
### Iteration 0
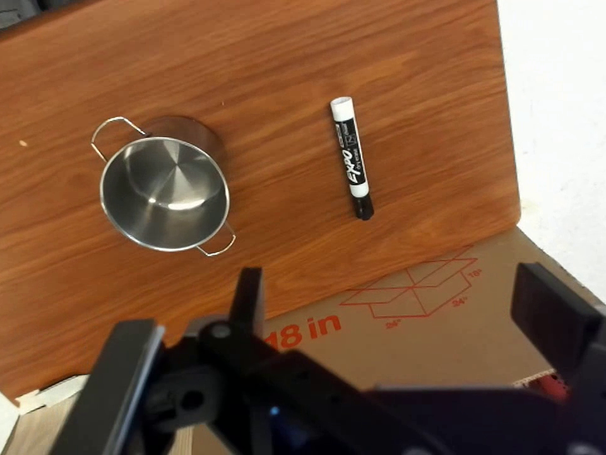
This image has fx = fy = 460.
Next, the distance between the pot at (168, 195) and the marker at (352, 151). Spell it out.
One hundred seventy-three millimetres.

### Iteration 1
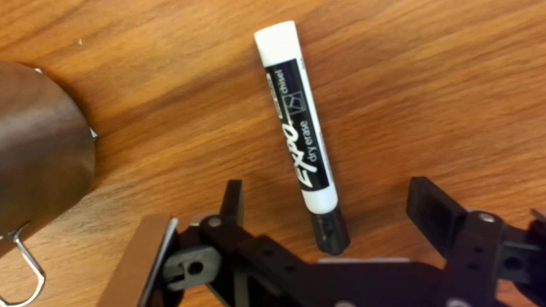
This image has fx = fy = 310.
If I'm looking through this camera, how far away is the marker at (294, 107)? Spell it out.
One hundred forty-nine millimetres.
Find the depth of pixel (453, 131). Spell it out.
One hundred sixty millimetres.
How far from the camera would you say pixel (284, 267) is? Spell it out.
Eighty-four millimetres.

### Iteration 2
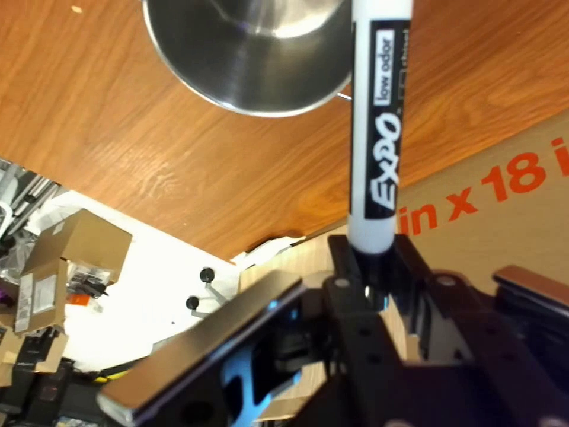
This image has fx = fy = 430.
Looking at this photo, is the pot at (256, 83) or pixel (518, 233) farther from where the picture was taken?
Pixel (518, 233).
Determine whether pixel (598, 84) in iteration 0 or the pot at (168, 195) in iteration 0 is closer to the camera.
The pot at (168, 195) in iteration 0.

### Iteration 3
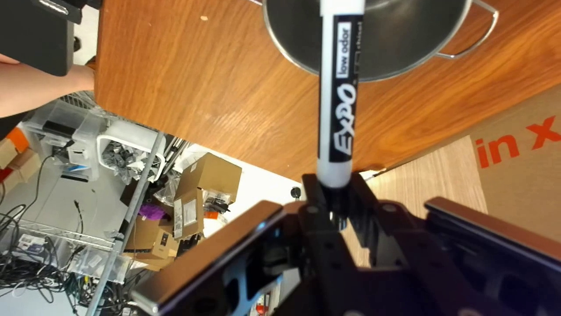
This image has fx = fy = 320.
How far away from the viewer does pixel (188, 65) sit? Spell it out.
Three hundred one millimetres.
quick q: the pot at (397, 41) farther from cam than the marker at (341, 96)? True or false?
True.
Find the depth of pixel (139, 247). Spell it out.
Two thousand seven hundred seven millimetres.

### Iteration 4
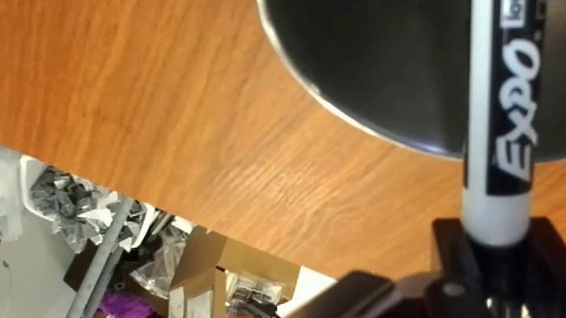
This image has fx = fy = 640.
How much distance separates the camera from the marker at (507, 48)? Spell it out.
One hundred thirty millimetres.
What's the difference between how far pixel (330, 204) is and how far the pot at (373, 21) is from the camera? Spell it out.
One hundred sixty-six millimetres.
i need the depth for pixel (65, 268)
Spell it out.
One thousand eight hundred twenty millimetres.
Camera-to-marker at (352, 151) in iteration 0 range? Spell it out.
Four hundred fifteen millimetres.
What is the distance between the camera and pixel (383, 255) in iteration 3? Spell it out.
One hundred thirteen millimetres.
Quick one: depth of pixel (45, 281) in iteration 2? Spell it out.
One thousand five hundred fifty-one millimetres.
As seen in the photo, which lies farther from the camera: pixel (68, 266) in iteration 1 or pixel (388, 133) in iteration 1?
Pixel (68, 266) in iteration 1.
